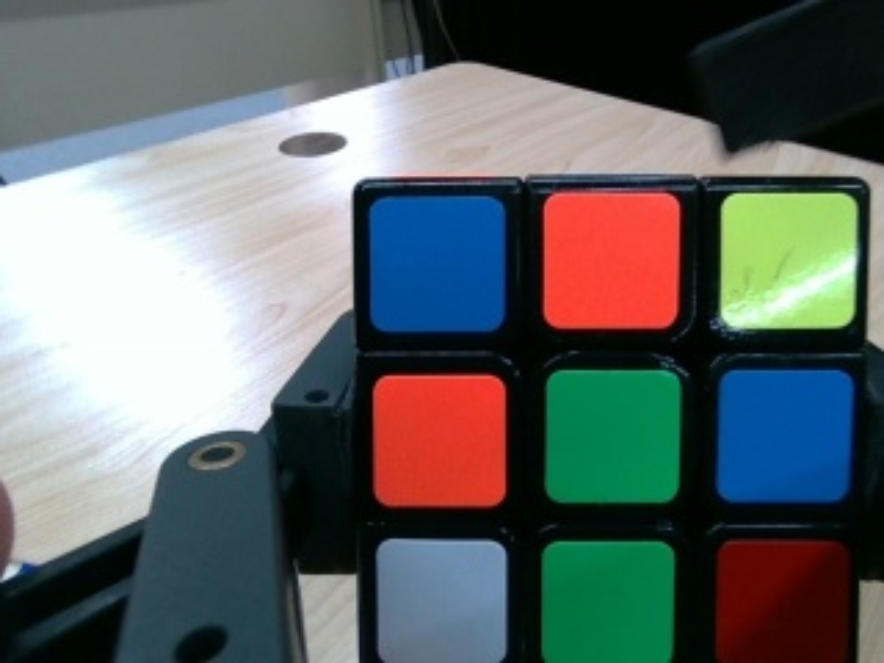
depth from camera for the cube

6.8 cm

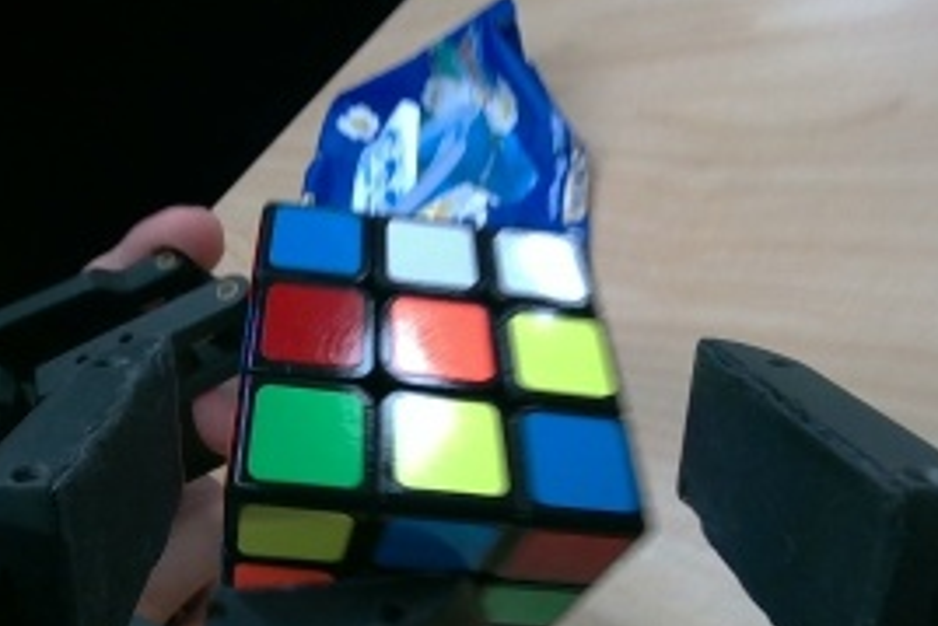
depth from camera for the cube

10.5 cm

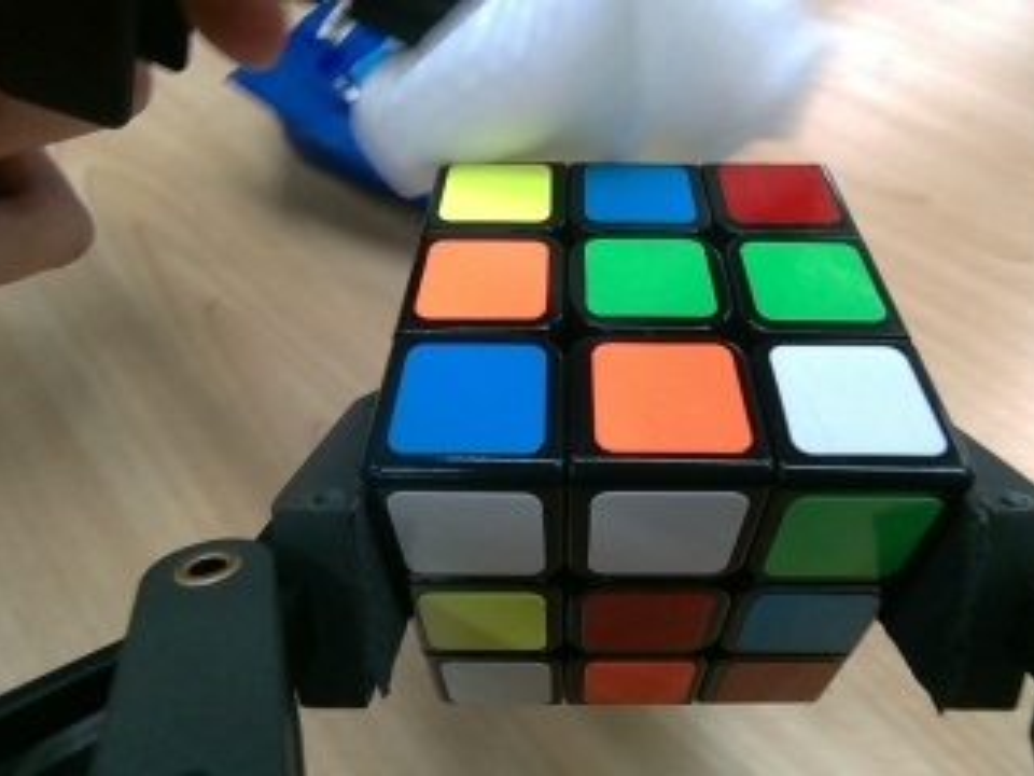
depth from camera for the scrambled cube

7.4 cm

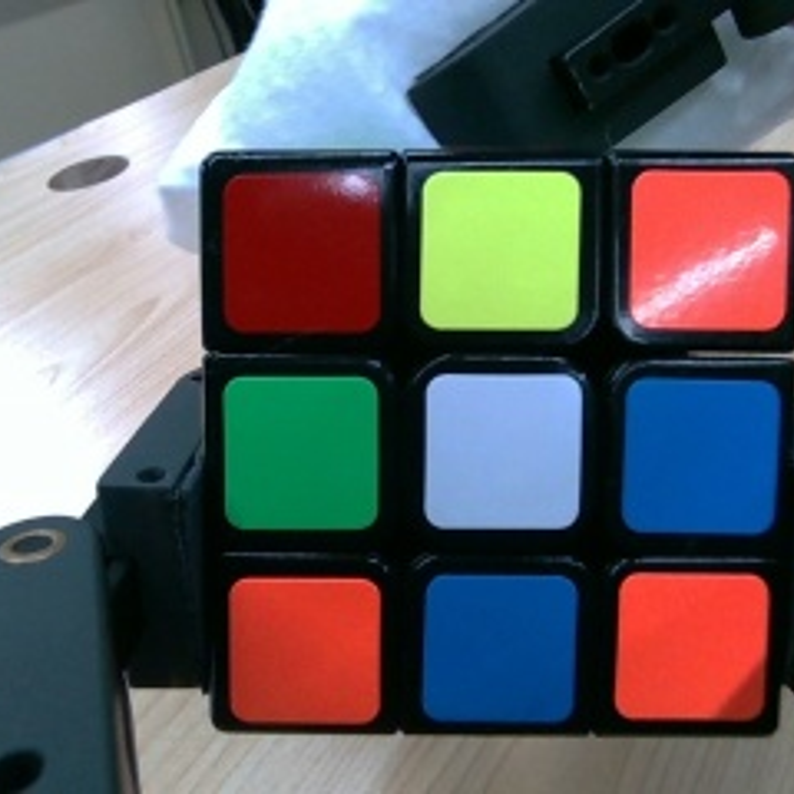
depth from camera for the wipe

10.9 cm

